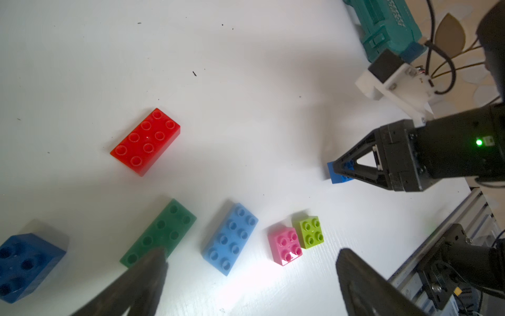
A stop to keep the green long brick at (x=159, y=232) from being shoved away by the gripper should go on which side of the green long brick at (x=159, y=232), left or right, in the camera's view?
left
Drag the green long brick at (x=159, y=232) horizontally toward the nearest side edge of the frame. Which of its sides is at the front, right or left?
left
